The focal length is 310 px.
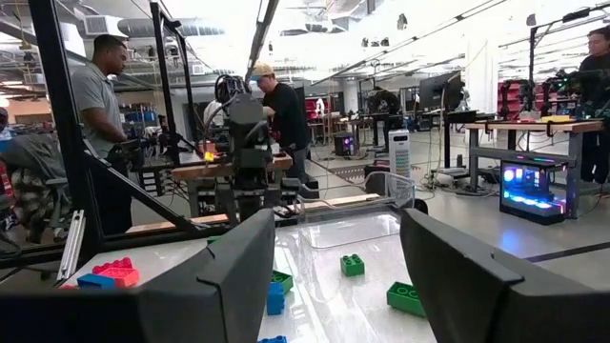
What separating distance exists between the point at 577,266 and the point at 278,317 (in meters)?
2.708

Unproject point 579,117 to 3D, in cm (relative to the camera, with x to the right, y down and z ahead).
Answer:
(277.8, -54.6, 311.0)

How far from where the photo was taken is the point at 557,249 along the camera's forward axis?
245.0cm

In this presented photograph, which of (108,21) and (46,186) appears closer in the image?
(46,186)

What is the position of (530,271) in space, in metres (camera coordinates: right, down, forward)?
(0.047, 0.021, 0.064)

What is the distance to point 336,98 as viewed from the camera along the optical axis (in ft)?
17.646

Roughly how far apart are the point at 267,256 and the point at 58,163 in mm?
2922

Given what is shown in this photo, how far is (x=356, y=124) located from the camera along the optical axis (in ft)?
17.349

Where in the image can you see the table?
[200,265]

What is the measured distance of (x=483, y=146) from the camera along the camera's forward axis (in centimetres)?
408.0

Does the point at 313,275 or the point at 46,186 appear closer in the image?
the point at 313,275

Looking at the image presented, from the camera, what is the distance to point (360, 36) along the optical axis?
5.062m

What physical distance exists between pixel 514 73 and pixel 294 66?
126.98 inches

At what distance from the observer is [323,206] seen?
0.855m

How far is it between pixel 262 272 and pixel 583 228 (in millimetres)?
3765

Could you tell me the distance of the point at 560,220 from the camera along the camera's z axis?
3.007m

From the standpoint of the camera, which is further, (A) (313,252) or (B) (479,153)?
(B) (479,153)

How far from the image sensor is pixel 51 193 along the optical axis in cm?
217.6
